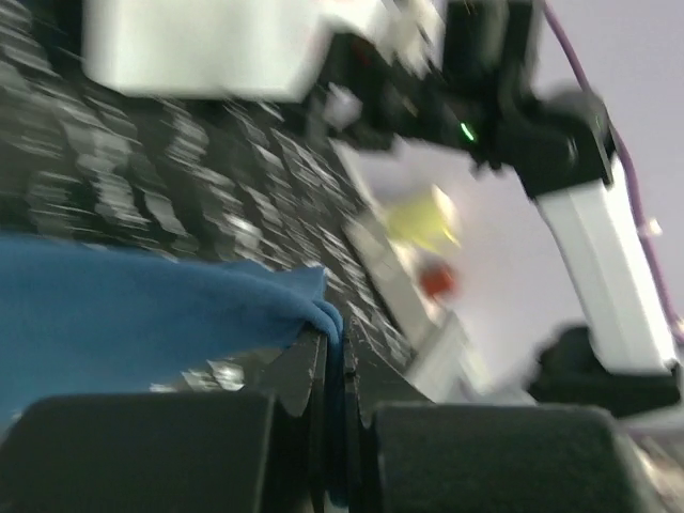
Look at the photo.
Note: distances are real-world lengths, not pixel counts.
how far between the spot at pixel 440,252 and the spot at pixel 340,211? 9.8 inches or so.
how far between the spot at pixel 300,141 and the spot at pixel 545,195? 18.4 inches or so.
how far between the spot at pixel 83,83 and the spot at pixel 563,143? 20.0 inches or so.
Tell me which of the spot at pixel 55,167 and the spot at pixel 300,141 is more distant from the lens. The farther one is the spot at pixel 300,141.
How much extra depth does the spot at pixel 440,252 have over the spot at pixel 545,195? Around 21.1 inches, I think.
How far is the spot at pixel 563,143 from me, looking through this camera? It's about 11.0 inches away.
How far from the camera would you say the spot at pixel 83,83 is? Roughly 18.8 inches.
